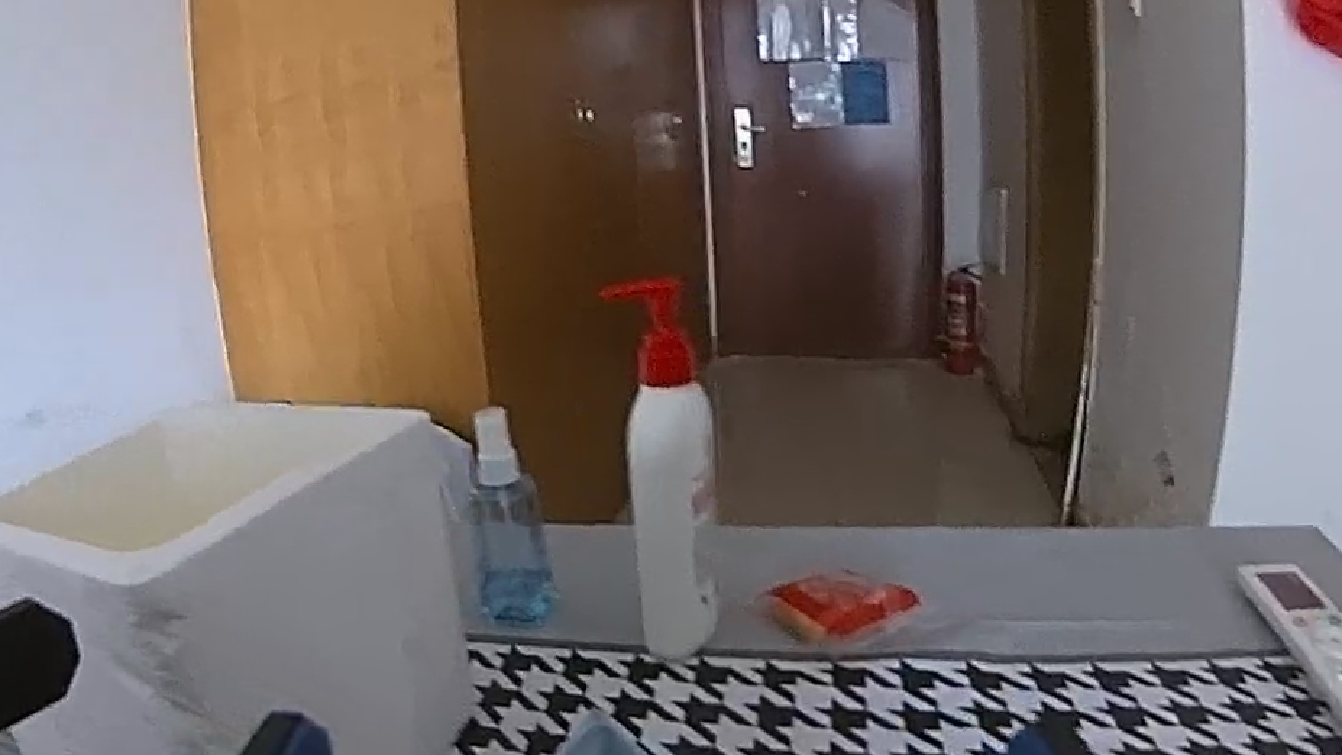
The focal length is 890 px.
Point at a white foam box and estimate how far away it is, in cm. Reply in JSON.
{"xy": [201, 622], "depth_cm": 26.0}
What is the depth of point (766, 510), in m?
2.47
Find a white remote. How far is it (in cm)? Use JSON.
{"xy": [1334, 649], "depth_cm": 37.7}
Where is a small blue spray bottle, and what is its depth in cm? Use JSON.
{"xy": [507, 539], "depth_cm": 50.9}
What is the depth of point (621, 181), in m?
2.43
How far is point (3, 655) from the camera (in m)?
0.11
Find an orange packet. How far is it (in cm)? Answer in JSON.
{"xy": [840, 602], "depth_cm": 48.1}
